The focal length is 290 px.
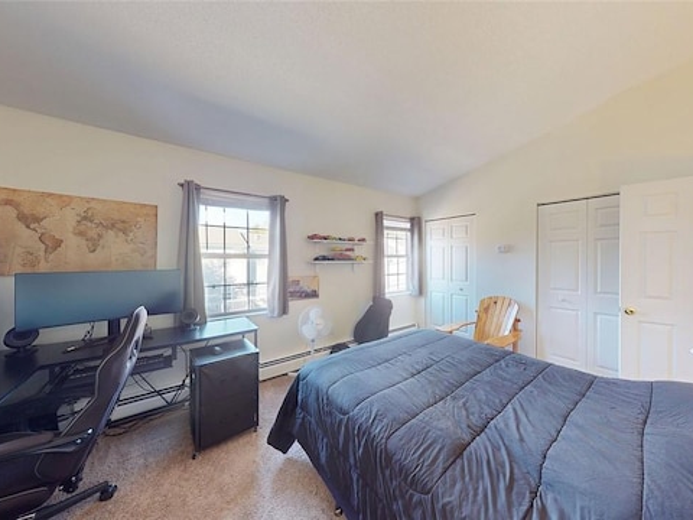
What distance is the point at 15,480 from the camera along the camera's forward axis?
133 cm

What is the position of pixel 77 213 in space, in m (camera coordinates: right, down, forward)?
(-2.00, -0.35, 2.32)

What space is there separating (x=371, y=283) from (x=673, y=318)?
2.99 m

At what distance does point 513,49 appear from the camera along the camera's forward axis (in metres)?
1.85

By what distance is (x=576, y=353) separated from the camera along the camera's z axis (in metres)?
2.83

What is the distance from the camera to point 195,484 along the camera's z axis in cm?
178

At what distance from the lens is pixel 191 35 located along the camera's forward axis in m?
1.64

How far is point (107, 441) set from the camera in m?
2.21

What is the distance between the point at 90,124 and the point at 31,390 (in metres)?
1.91

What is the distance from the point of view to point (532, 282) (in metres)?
3.13

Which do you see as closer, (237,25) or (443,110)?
(237,25)

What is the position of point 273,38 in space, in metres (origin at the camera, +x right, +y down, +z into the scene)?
(-0.40, -1.27, 1.68)

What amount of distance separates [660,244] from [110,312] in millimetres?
4336

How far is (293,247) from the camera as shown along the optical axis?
134 inches

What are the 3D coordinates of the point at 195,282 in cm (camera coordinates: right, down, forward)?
(-133, 20, 269)

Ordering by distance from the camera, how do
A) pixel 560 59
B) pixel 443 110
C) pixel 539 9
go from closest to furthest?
pixel 539 9
pixel 560 59
pixel 443 110

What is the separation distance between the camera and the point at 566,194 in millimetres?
2841

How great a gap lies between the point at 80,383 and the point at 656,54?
4845 millimetres

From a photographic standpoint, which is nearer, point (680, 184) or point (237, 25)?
point (237, 25)

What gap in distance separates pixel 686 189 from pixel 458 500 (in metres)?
2.91

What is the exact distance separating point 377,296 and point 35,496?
3.02 metres

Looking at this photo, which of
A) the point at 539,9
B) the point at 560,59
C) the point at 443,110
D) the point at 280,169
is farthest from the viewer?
the point at 280,169

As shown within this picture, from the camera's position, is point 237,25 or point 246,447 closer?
point 237,25
